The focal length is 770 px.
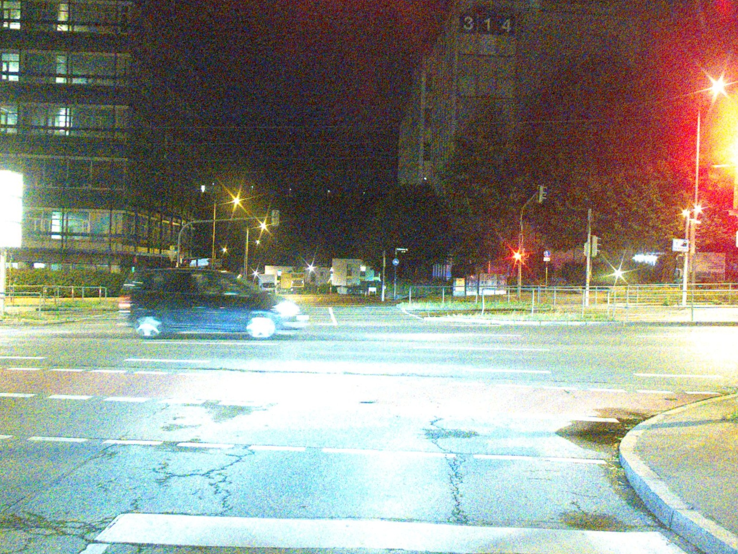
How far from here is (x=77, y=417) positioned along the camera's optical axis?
8184 millimetres

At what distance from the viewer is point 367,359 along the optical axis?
14.6 metres

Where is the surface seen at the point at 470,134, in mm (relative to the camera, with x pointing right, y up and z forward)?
(7233, 9577, 54063)

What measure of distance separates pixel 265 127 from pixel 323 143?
149 inches

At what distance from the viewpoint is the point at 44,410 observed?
861 cm

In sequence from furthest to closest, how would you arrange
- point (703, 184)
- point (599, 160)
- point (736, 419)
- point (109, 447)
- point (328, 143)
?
point (599, 160) > point (703, 184) > point (328, 143) > point (736, 419) > point (109, 447)

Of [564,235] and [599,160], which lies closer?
[599,160]

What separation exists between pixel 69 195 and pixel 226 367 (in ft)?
168

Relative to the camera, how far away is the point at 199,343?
56.6 ft

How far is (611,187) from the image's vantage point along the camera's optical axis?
5136cm

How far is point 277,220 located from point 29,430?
45.6 meters

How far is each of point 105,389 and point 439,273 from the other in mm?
58765

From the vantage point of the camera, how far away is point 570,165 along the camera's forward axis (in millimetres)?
53010

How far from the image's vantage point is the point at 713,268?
54258 mm

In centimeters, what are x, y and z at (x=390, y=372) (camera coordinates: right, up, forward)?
(36, -153, 1288)

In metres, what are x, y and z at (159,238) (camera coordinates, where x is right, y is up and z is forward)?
(-18.81, 3.27, 68.99)

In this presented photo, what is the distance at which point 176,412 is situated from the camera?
8.54m

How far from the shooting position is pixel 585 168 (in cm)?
5322

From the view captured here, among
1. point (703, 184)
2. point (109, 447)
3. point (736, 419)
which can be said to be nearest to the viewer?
point (109, 447)

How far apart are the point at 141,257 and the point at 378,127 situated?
41.2 metres

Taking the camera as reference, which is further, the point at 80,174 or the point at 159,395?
the point at 80,174

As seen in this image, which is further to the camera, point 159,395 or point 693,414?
point 159,395

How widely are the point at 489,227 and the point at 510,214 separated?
178 cm
